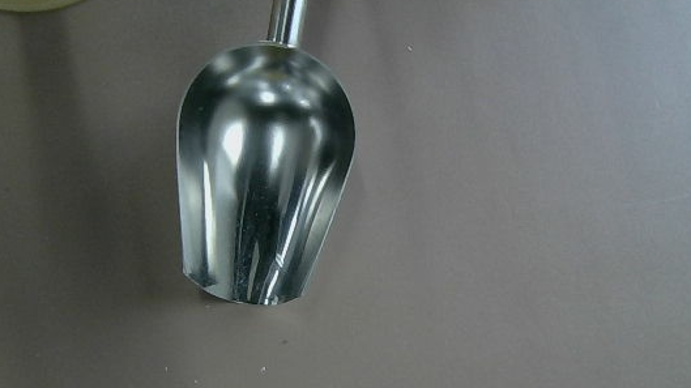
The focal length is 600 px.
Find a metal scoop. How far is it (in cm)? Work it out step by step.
Location: (264, 183)
Opposite edges: (176, 127), (354, 127)
Apparent span = 354 - 176 = 178 px
Real span ≈ 9.6 cm
Distance = focal length * real span / apparent span = 600 * 9.6 / 178 = 32.4 cm
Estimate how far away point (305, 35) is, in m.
0.378
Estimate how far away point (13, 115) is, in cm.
35.2
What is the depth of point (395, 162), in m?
0.383
